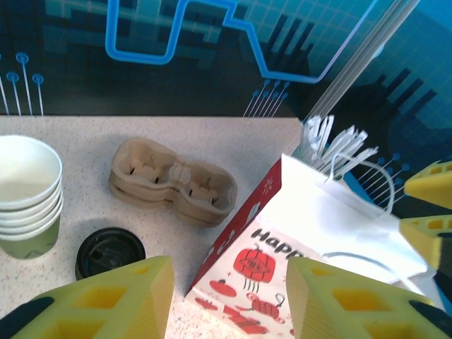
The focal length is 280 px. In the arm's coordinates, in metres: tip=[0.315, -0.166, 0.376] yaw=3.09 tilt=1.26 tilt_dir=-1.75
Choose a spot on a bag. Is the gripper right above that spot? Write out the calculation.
Bag: pixel (300, 213)
Spot straight below the gripper: below the image
Offset right in the image ≈ 0.122 m
Offset up in the image ≈ 0.123 m
Image right, in the arm's axes = (cos(yaw), sin(yaw)) = (cos(3.09), sin(3.09)) = (-0.999, 0.052)
Image up, in the arm's axes = (-sin(yaw), cos(yaw)) = (-0.052, -0.999)
Move = offset right * image right + offset up * image up = 0.122 * (-0.999, 0.052) + 0.123 * (-0.052, -0.999) = (-0.128, -0.117) m
Goal = tip + move = (0.315, -0.166) + (-0.128, -0.117) = (0.187, -0.283) m
Distance to move = sqrt((-0.128)^2 + (-0.117)^2) = 0.173 m
Lined up (within 0.02 m)? 0.173 >= 0.02, so no
